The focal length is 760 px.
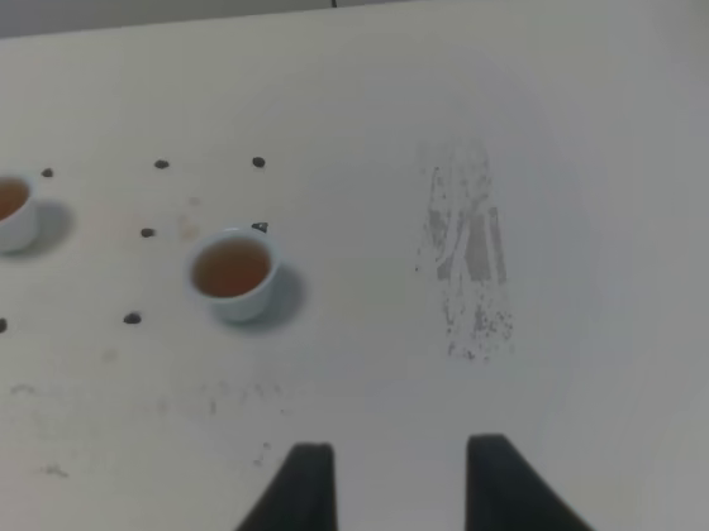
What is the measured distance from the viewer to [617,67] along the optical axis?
0.60 meters

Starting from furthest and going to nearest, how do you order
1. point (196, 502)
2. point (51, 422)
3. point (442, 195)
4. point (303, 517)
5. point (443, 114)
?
point (443, 114) → point (442, 195) → point (51, 422) → point (196, 502) → point (303, 517)

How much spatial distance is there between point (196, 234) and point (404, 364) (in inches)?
7.13

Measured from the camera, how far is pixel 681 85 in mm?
571

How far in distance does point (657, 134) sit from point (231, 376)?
337mm

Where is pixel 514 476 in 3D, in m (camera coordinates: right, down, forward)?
(0.021, 0.028, 0.101)

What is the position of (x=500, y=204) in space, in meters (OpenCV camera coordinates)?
(0.098, -0.041, 0.509)

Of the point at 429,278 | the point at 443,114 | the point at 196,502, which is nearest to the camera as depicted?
the point at 196,502

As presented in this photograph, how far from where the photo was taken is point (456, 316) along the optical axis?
0.45 meters

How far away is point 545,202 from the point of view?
1.657ft

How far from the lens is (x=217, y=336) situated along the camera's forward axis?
46.0 cm

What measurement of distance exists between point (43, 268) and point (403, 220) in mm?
243

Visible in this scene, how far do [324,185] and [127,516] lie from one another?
259 mm

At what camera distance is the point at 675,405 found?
393 millimetres

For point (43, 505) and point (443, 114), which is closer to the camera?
point (43, 505)

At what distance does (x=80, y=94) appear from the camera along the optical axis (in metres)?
0.66

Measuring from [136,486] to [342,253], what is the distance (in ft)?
0.62

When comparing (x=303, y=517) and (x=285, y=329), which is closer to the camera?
(x=303, y=517)

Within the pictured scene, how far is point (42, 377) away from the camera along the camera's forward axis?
456mm

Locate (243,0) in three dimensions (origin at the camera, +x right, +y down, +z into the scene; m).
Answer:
(-0.105, -0.250, 0.733)

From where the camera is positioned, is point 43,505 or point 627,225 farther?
point 627,225

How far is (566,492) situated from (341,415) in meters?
0.12

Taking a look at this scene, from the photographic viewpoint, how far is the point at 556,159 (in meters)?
0.53
